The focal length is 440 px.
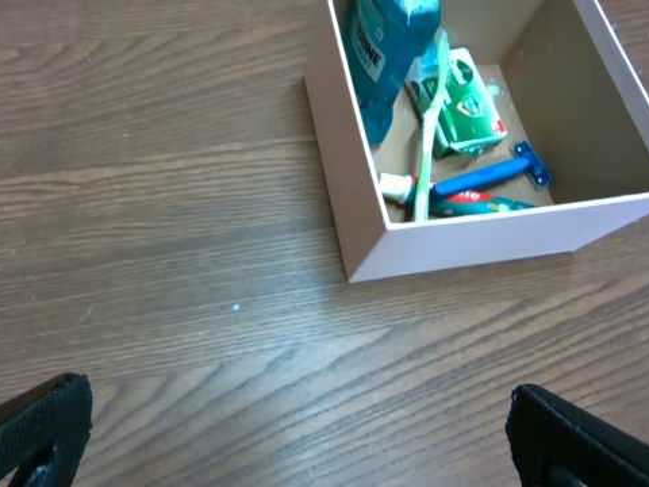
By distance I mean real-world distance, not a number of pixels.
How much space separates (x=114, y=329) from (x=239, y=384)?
0.09 meters

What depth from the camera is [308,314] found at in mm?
305

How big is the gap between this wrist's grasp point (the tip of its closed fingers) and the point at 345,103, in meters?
0.20

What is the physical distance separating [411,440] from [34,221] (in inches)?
11.75

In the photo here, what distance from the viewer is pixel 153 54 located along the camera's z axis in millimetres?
361

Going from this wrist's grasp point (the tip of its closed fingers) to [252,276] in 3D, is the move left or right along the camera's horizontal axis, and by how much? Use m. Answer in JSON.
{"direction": "left", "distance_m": 0.044}

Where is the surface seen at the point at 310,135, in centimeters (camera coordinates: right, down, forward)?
(-1.2, -8.7, 35.6)

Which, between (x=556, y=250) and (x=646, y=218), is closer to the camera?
(x=556, y=250)

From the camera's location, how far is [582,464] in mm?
74

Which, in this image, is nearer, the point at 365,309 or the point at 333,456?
the point at 333,456

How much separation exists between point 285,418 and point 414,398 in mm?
87

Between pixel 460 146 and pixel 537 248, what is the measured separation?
0.306 ft

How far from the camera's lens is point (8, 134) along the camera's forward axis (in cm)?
31.7

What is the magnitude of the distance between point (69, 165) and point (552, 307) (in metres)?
0.38

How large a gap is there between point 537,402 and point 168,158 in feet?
1.00

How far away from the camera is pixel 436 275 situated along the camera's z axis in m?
0.33

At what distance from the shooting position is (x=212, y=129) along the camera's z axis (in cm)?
34.5

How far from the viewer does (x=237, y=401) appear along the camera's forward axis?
27.8 centimetres

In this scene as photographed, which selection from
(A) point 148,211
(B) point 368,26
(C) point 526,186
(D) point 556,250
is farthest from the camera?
(C) point 526,186

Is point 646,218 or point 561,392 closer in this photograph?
point 561,392

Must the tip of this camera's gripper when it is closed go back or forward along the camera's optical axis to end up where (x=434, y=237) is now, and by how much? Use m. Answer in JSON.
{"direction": "forward", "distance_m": 0.155}

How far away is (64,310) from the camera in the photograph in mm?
280

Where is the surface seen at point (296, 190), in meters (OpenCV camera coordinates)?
(-0.022, -0.041, 0.337)

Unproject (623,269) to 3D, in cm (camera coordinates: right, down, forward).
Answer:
(23.4, 2.1, 35.6)

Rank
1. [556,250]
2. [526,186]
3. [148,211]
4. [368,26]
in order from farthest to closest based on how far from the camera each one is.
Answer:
[526,186], [556,250], [148,211], [368,26]

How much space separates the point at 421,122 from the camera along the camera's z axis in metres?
0.37

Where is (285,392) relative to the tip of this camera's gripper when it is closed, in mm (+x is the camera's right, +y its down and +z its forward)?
(-18, 63, 190)
